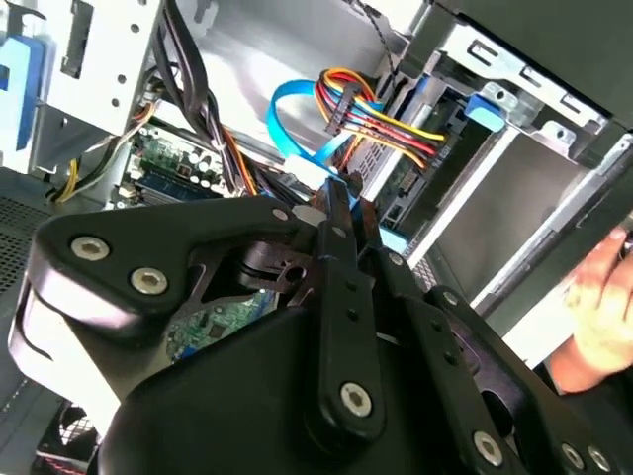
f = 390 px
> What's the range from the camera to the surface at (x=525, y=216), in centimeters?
23.1 centimeters
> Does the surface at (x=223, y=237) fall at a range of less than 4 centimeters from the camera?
no
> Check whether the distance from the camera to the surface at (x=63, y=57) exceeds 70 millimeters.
yes
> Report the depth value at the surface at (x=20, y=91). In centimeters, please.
14.8 centimeters
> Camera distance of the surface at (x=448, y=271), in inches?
11.2 inches
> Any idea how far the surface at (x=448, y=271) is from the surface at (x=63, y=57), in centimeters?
25.5 centimeters
